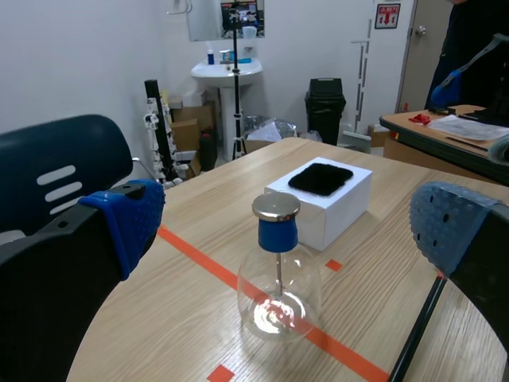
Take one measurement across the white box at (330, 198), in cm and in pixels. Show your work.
Actual size ≈ 12.7 cm
Opposite edges: (306, 164), (349, 226)
Apparent size = √((349 - 306)² + (226 - 164)²) = 75 px
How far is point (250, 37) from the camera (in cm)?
250.7
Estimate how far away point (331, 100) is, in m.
2.45
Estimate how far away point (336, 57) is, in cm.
257.2
